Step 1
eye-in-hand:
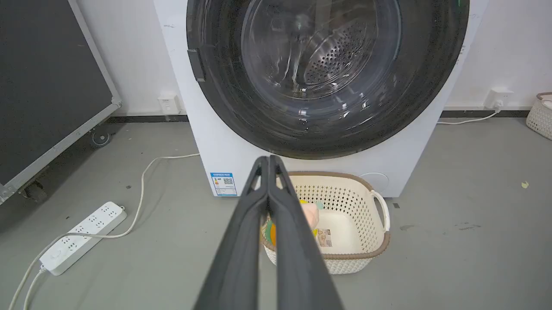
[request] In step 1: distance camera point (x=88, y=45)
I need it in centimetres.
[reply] 89.8 centimeters.
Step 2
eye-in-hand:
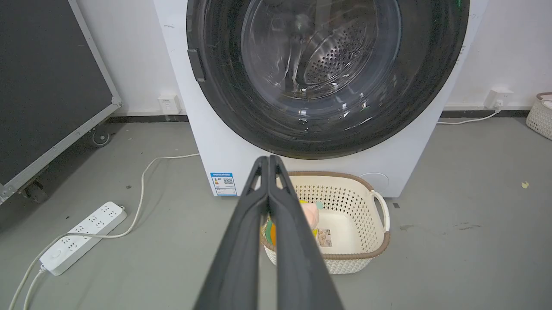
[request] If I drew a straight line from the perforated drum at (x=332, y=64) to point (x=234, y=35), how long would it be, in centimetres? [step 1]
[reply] 21.7 centimeters.
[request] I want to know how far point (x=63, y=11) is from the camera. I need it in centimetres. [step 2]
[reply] 77.6 centimeters.
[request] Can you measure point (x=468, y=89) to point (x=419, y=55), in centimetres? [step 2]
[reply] 91.0 centimeters.
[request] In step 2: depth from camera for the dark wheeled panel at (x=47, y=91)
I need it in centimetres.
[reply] 75.1 centimeters.
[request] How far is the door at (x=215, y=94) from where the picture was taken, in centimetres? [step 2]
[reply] 44.4 centimeters.
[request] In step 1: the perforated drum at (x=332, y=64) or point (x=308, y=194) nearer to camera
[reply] The perforated drum at (x=332, y=64).
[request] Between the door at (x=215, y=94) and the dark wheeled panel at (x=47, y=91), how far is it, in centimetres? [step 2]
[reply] 79.7 centimeters.
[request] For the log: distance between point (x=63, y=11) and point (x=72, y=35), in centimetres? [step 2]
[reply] 8.8 centimeters.
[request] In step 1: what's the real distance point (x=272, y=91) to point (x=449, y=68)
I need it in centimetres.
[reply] 34.7 centimeters.
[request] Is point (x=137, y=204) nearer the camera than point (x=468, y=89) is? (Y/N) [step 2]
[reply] Y.
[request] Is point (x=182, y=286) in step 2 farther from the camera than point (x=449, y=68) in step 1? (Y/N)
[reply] Y.
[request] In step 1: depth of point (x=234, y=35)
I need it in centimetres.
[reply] 40.7 centimeters.
